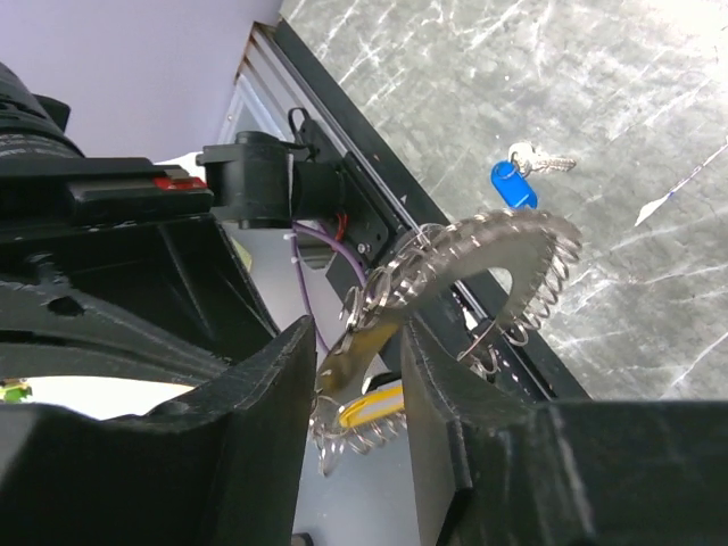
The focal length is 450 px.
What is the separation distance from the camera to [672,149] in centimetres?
27.0

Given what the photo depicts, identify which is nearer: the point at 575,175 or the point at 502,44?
the point at 575,175

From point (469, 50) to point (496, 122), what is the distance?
0.07 meters

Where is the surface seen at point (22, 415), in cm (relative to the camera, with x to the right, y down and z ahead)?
(-2.7, 1.1, 3.4)

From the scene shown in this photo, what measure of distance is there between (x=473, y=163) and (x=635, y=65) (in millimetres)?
131

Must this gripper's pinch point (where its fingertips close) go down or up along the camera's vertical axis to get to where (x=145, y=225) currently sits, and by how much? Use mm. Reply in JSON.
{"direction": "up", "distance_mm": 35}

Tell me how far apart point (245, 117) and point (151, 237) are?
549mm

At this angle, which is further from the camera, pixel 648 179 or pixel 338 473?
pixel 338 473

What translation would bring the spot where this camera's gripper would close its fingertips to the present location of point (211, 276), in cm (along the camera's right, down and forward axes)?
(-5.8, -1.6, 2.6)

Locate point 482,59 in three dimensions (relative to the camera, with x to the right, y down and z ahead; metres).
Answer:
(0.090, -0.172, 0.363)

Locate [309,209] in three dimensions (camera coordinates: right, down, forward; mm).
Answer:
(-64, -62, 457)

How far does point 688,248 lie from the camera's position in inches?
10.51

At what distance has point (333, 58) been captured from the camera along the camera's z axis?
0.50 metres

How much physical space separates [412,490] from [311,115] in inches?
17.05

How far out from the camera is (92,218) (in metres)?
0.15

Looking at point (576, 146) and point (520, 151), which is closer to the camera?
point (576, 146)

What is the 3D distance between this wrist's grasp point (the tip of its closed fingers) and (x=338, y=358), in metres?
0.02

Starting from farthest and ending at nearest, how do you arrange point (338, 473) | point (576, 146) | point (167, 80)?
point (167, 80) → point (338, 473) → point (576, 146)

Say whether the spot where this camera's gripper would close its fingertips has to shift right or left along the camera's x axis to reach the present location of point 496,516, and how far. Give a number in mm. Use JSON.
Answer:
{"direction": "right", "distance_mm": 19}

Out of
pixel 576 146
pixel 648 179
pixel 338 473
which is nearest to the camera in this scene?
pixel 648 179

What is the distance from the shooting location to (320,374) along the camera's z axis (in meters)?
0.16

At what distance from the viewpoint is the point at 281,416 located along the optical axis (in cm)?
9.7

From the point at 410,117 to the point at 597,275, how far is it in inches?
8.85

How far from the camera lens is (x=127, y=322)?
140mm

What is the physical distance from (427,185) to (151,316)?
307mm

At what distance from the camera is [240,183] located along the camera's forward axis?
393 millimetres

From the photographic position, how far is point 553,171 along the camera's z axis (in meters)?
0.33
